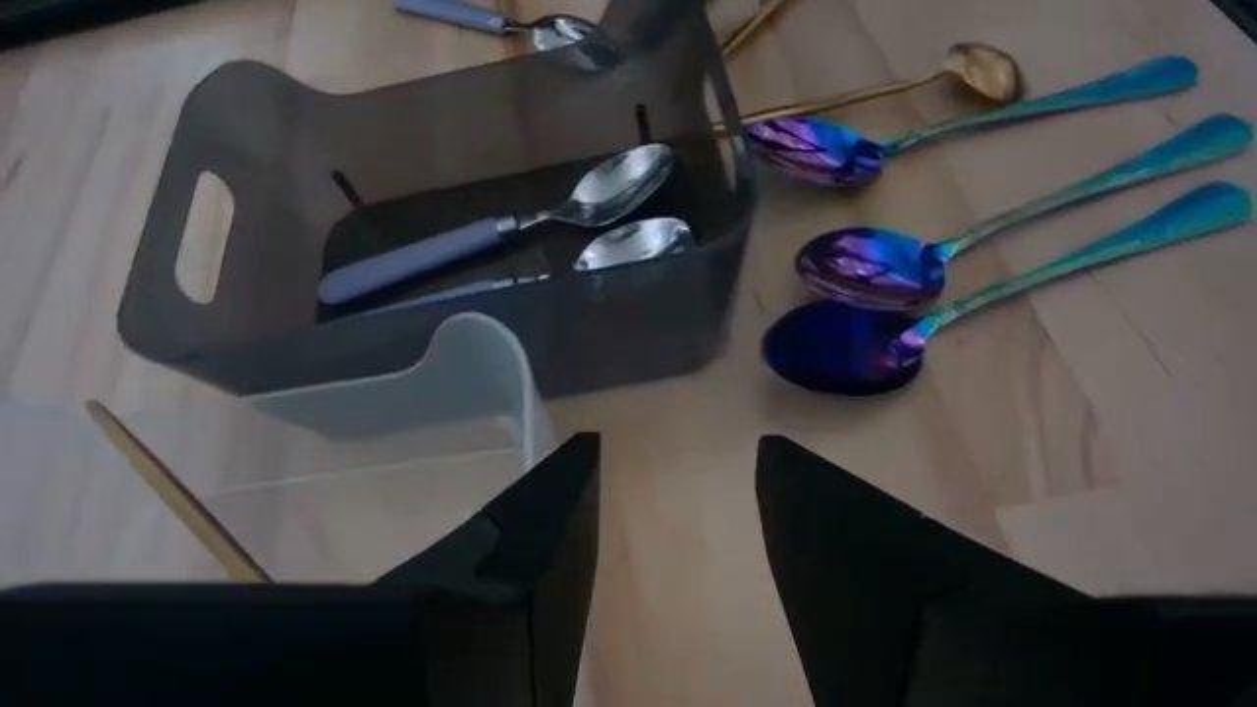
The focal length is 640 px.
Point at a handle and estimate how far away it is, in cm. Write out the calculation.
Location: (1159, 77)
Endpoints: (909, 132), (1195, 68)
Apparent size = √((1195 - 909)² + (132 - 68)²) = 293 px
True size ≈ 12.6 cm
Distance from the camera = focal length · true size / apparent size = 640 · 12.6 / 293 = 27.5 cm
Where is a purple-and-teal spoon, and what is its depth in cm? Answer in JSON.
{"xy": [821, 154], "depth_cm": 26.0}
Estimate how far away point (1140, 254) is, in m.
0.239
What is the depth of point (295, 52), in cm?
38.3
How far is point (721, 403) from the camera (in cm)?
23.4
